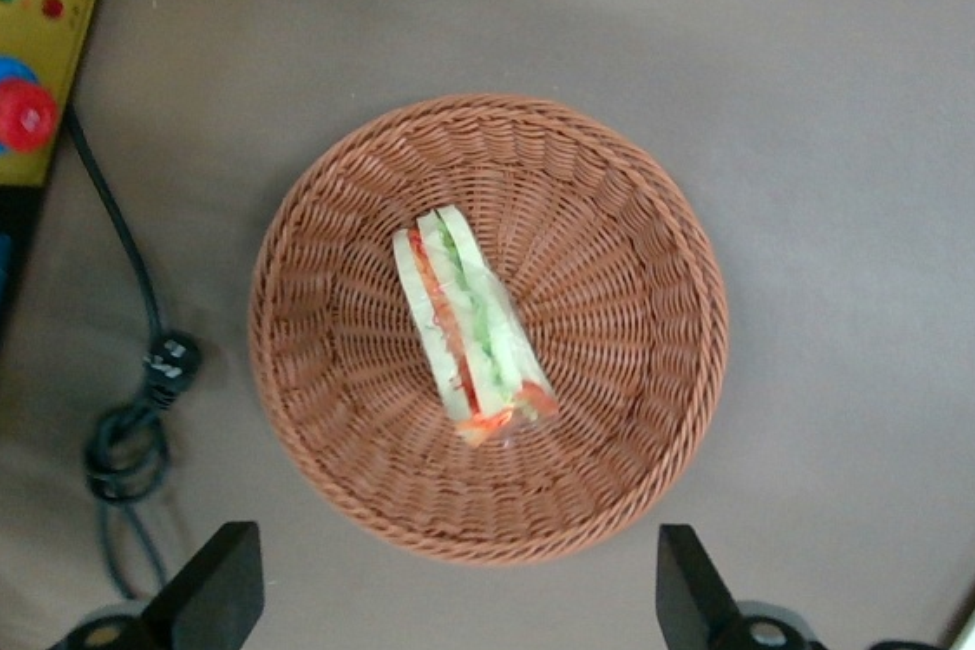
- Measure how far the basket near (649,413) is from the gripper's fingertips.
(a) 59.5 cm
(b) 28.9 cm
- (b) 28.9 cm
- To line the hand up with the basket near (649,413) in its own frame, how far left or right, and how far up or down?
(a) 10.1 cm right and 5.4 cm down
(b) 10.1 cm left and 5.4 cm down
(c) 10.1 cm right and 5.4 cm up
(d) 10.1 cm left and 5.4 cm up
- (a) 10.1 cm right and 5.4 cm down
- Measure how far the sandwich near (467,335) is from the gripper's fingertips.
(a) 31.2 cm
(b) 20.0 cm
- (b) 20.0 cm
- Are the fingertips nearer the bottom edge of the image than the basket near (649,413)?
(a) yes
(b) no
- (a) yes
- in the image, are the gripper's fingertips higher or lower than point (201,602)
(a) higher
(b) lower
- (a) higher
